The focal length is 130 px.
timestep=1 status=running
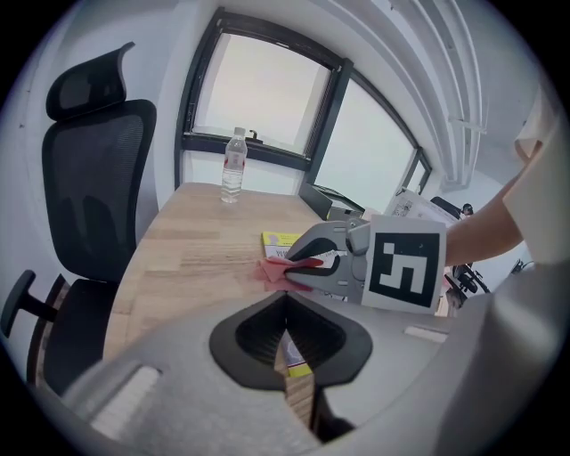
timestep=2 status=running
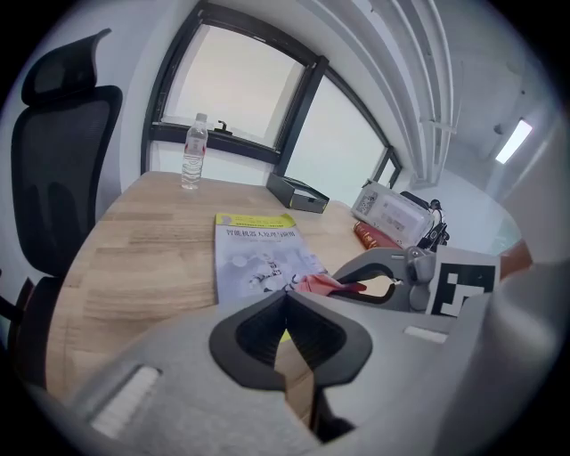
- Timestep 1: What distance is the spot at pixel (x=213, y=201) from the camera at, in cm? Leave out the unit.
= 38.9
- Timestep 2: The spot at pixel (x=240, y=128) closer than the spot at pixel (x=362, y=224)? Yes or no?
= no
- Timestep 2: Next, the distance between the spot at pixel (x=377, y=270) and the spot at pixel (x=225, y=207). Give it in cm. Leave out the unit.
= 35.6
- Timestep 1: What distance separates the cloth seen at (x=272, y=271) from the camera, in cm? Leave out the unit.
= 18.8
